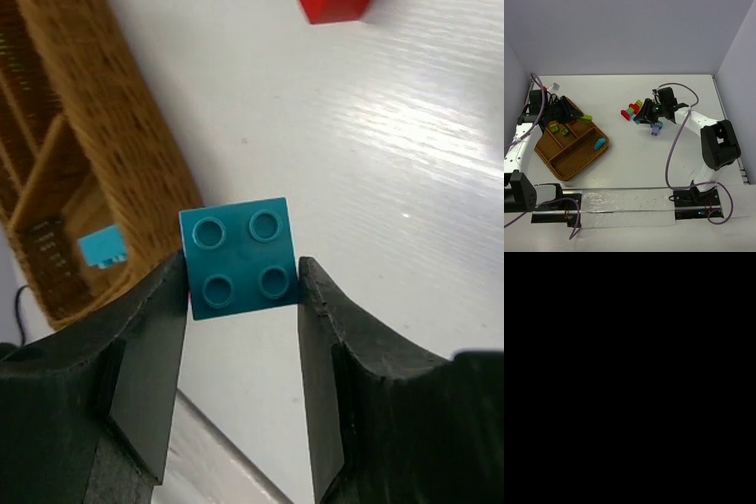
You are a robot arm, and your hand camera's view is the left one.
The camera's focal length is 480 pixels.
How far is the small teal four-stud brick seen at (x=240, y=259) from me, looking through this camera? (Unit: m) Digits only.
0.14
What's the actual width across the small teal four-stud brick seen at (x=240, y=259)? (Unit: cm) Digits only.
3
